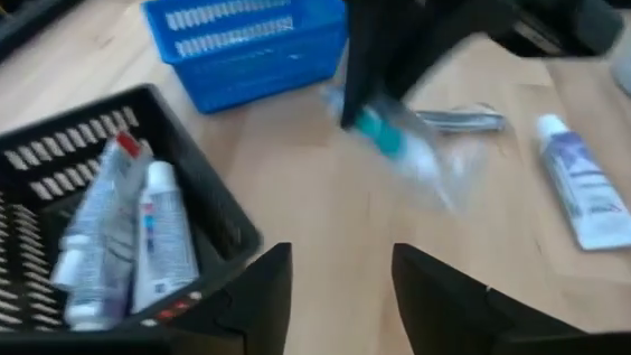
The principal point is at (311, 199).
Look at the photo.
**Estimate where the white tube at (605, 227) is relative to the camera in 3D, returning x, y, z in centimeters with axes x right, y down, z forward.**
[17.0, 1.6, 20.7]

